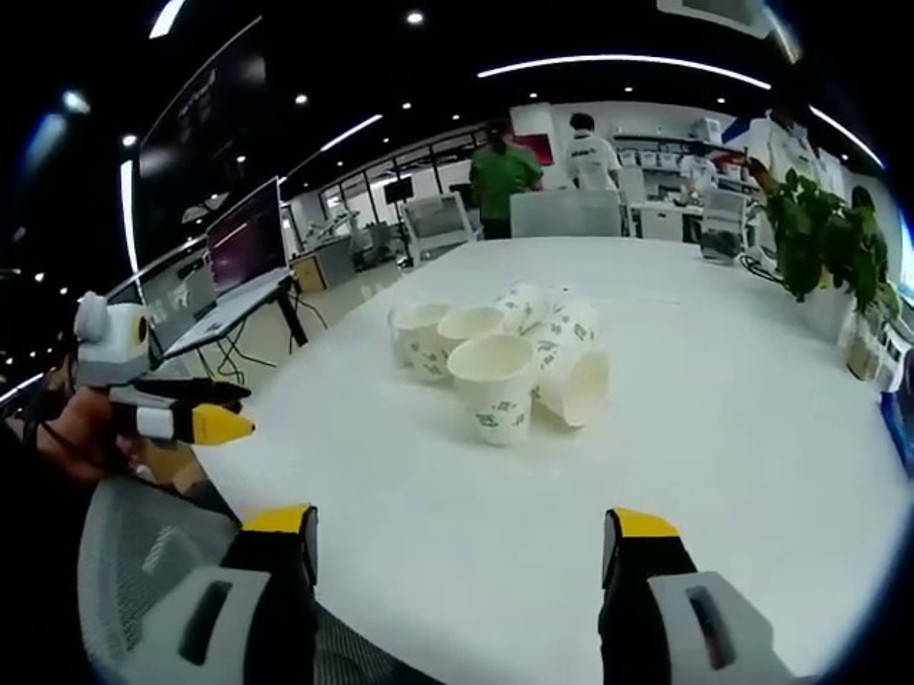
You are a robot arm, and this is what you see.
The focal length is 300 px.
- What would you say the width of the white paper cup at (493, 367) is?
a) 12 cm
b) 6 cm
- b
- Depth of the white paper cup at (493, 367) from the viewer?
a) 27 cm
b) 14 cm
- a
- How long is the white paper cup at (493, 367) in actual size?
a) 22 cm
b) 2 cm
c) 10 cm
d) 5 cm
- c
